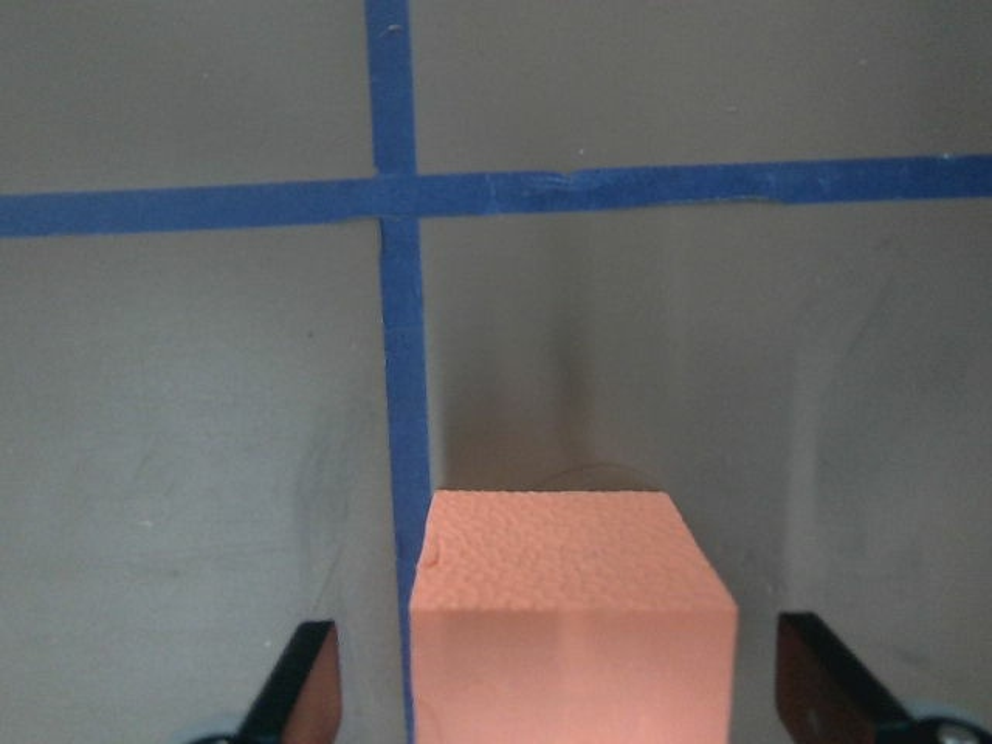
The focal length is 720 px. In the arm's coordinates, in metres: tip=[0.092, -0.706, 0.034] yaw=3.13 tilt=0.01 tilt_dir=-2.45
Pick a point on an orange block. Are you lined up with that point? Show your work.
Orange block: at (564, 619)
Spot straight below the gripper: (552, 633)
Error right in the picture ~ 0.001 m
Error up in the picture ~ 0.018 m
Picture right, in the arm's axes = (cos(yaw), sin(yaw)) = (cos(3.13), sin(3.13)) = (-1.000, 0.012)
Picture up, in the arm's axes = (-sin(yaw), cos(yaw)) = (-0.012, -1.000)
Move = error right * picture right + error up * picture up = 0.001 * (-1.000, 0.012) + 0.018 * (-0.012, -1.000) = (-0.001, -0.018) m
Goal = tip + move = (0.092, -0.706) + (-0.001, -0.018) = (0.091, -0.724) m
Length of the move = sqrt((-0.001)**2 + (-0.018)**2) = 0.018 m
Lined up (within 0.02 m)? 0.018 < 0.02, so yes
